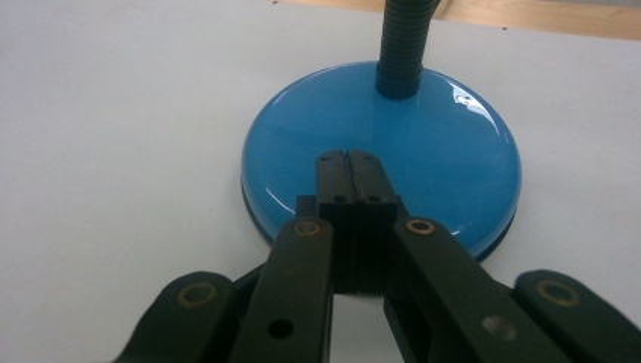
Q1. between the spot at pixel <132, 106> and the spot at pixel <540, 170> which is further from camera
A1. spot at pixel <132, 106>

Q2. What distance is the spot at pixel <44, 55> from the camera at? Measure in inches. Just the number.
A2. 10.8

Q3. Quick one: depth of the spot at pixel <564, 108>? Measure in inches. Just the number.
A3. 8.0

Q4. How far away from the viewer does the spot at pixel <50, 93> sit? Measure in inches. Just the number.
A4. 9.5

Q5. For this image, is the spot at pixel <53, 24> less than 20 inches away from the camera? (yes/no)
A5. Yes

